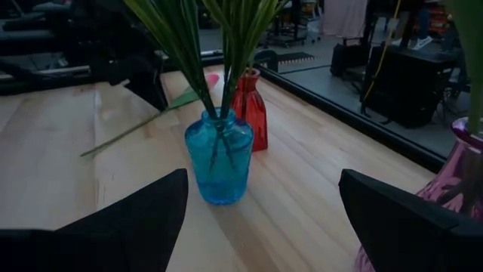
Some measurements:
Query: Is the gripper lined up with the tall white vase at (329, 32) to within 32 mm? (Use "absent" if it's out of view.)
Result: absent
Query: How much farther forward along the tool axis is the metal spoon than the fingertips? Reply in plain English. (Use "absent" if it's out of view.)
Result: absent
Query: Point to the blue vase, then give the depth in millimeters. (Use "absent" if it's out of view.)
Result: (219, 154), 237 mm
